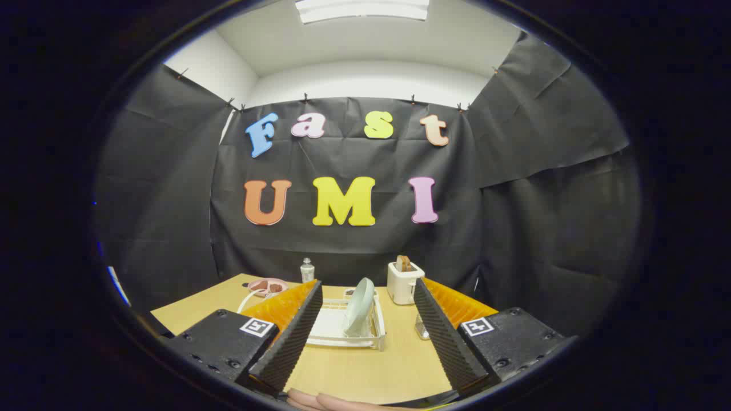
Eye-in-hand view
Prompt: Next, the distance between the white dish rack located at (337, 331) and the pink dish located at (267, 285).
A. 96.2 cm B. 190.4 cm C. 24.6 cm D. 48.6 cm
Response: D.

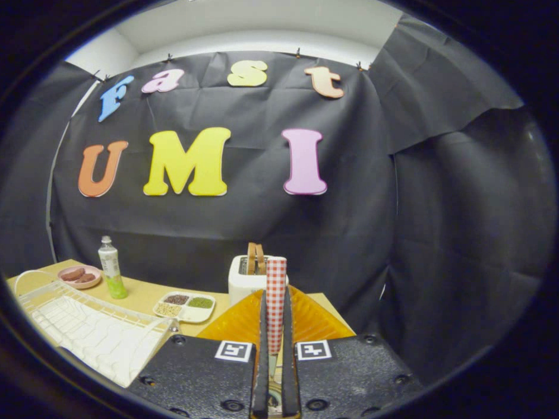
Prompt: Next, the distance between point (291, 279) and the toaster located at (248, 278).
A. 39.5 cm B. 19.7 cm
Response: A.

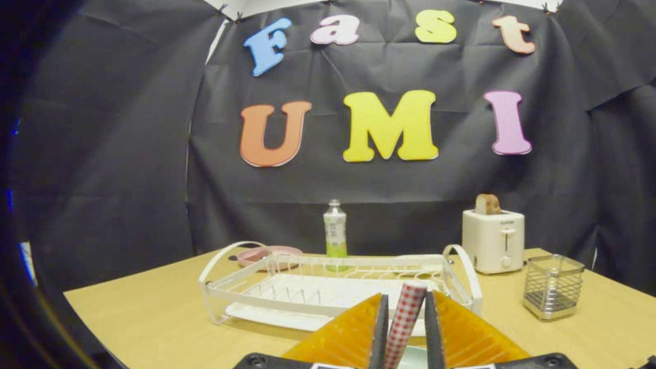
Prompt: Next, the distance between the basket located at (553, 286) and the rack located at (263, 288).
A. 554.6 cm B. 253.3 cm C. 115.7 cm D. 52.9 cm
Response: D.

